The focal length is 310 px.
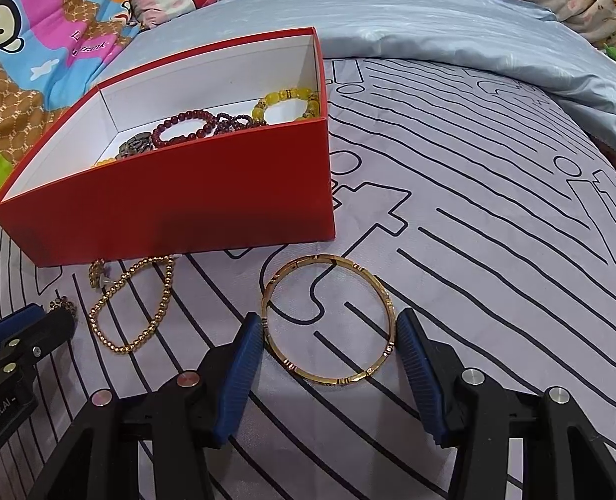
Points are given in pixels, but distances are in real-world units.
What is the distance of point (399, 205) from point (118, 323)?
0.166 meters

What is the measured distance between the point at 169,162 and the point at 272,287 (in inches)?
2.83

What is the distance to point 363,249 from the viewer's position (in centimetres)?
14.8

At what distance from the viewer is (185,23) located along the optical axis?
53.8cm

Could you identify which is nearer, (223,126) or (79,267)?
(79,267)

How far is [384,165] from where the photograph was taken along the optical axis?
0.604ft

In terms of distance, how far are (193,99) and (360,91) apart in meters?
0.160

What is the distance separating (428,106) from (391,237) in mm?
152

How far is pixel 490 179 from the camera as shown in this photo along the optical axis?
0.544 ft

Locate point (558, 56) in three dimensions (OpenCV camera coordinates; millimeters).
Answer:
(392, -310, 294)

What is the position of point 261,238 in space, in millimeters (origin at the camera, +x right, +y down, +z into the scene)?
(-23, -5, 151)

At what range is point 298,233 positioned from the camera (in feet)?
0.487

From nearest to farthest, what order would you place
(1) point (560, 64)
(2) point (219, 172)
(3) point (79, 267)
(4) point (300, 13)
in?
1. (2) point (219, 172)
2. (3) point (79, 267)
3. (1) point (560, 64)
4. (4) point (300, 13)

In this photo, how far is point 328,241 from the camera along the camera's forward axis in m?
0.154

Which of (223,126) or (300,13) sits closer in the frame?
(223,126)

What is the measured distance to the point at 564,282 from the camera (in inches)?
4.59

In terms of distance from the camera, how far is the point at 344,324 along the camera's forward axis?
127 mm

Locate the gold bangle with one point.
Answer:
[329,319]
